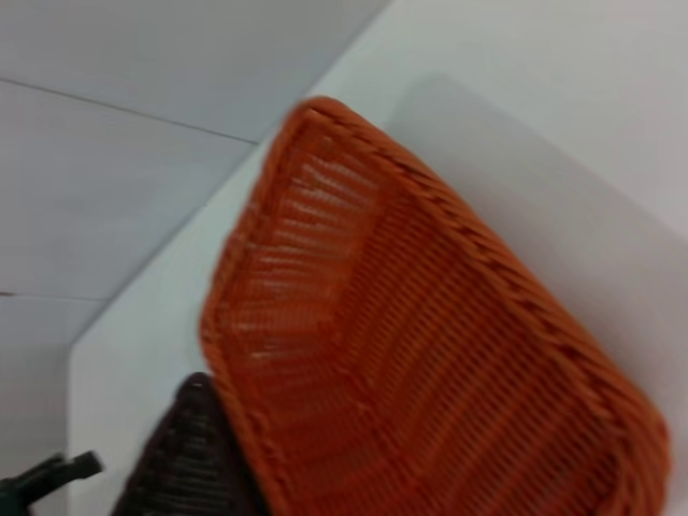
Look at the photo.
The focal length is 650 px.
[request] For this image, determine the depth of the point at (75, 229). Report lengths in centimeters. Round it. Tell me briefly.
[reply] About 68cm from the camera.
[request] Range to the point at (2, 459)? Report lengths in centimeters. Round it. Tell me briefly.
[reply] Looks like 117cm.
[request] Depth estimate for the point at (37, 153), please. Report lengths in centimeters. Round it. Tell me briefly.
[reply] It's 56cm away.
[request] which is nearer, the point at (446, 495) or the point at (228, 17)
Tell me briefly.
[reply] The point at (446, 495), by the look of it.
